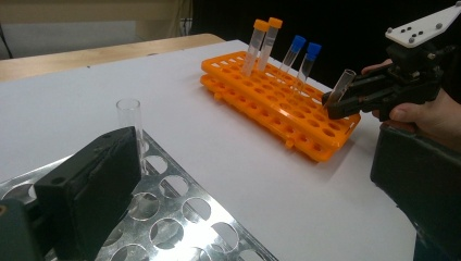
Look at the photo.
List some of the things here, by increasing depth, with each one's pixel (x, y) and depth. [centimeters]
- blue-capped tube: [313, 49]; 30.7 cm
- blue-capped tube: [298, 42]; 32.6 cm
- orange test tube rack: [268, 97]; 34.5 cm

